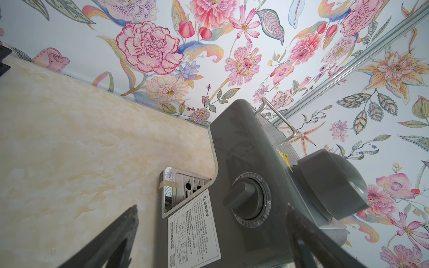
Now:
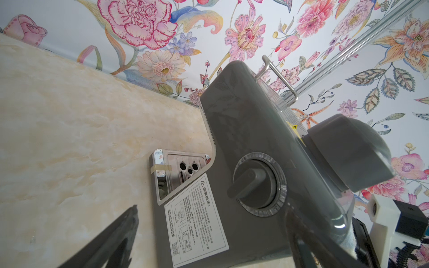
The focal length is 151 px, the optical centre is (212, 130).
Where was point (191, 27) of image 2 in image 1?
[195, 57]
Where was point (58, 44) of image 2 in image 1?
[78, 71]
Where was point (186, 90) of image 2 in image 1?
[188, 109]
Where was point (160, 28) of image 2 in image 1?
[169, 58]
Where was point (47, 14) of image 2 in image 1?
[72, 47]
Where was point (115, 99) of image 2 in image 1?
[125, 120]
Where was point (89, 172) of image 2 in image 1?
[101, 189]
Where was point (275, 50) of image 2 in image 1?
[270, 75]
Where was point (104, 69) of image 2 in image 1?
[115, 91]
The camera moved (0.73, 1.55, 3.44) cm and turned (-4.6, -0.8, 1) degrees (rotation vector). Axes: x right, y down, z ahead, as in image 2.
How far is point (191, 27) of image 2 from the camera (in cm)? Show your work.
Same point in image 1: (195, 57)
Lens distortion: small, but non-square pixels can throw off triangulation
Depth by eye ≈ 39.6 cm
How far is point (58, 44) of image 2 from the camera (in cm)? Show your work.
Same point in image 1: (78, 71)
Lens distortion: small, but non-square pixels can throw off triangulation
Depth by eye ≈ 33.2 cm
